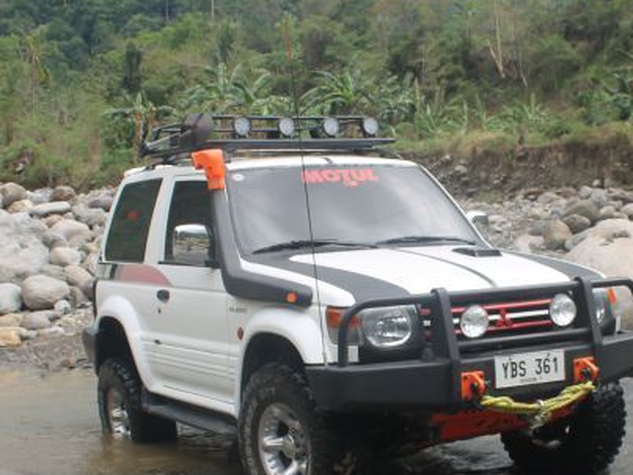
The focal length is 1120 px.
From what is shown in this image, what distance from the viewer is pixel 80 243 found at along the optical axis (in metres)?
22.2

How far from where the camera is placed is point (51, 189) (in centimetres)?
4182

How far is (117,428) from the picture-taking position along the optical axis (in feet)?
28.6

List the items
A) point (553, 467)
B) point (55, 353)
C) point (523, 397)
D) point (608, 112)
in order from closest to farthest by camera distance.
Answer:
point (523, 397), point (553, 467), point (55, 353), point (608, 112)

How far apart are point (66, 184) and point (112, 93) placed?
24876mm

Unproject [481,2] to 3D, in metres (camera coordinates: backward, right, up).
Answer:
(-66.10, 9.76, 13.88)

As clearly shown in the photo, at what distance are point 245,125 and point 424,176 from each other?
1.26 m

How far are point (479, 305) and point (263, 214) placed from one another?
5.46 ft

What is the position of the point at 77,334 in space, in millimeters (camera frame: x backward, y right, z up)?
(-15118, -3133, -1282)

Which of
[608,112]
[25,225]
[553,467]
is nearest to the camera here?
[553,467]

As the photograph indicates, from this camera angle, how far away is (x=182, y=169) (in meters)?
7.42

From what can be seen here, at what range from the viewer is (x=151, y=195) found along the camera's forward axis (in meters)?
7.79

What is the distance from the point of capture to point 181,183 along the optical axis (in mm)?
7388

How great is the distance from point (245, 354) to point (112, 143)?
45.3 m

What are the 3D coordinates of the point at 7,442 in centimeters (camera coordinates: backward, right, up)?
(-922, -247, -165)

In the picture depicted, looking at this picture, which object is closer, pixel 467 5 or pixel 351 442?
pixel 351 442

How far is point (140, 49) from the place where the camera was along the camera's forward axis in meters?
73.8

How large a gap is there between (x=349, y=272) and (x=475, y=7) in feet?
208

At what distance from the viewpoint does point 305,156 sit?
7142 mm

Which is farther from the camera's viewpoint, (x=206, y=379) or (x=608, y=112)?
(x=608, y=112)

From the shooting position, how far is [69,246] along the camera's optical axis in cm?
2154

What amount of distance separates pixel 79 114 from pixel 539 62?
85.8 ft
